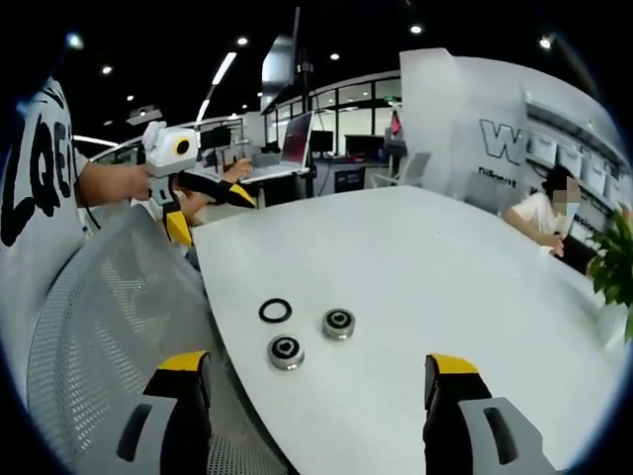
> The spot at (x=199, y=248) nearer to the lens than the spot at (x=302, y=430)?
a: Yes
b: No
b: No
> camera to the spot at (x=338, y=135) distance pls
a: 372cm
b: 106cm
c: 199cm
a: 372cm
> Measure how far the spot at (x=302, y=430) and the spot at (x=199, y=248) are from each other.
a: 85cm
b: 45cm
b: 45cm
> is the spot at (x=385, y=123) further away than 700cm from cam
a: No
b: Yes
a: No
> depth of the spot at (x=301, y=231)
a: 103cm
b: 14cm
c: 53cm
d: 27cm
c: 53cm
